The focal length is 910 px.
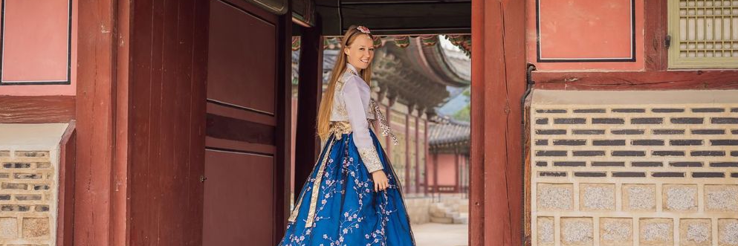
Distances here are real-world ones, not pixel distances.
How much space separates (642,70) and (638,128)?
0.92 feet

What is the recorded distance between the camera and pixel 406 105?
22.1 metres

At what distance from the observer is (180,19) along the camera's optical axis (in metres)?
4.56

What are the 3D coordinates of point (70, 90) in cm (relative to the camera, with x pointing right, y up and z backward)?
(-134, 15, -410)

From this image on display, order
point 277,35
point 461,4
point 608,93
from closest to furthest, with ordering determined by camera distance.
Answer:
point 608,93, point 277,35, point 461,4

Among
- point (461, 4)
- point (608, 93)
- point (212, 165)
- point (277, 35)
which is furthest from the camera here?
point (461, 4)

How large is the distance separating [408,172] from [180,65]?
18072 millimetres

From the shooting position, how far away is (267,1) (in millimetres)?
5771

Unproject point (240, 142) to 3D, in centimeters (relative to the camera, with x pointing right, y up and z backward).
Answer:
(-78, -12, -557)

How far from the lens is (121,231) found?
13.1 feet

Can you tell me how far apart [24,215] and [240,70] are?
189 centimetres

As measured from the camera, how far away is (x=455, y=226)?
20.4m

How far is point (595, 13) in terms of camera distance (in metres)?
3.80

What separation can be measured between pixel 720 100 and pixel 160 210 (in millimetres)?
2534

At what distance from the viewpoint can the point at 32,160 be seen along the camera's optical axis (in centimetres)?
396

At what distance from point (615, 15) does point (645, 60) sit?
22 cm

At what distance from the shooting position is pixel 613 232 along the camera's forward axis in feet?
11.7

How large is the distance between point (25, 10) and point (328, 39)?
7.10 m

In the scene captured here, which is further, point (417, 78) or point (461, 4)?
point (417, 78)

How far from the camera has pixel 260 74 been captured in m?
5.89

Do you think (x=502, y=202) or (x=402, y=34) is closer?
(x=502, y=202)

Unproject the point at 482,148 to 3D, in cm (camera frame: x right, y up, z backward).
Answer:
(47, -11, -380)

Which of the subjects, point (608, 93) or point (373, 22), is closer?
point (608, 93)
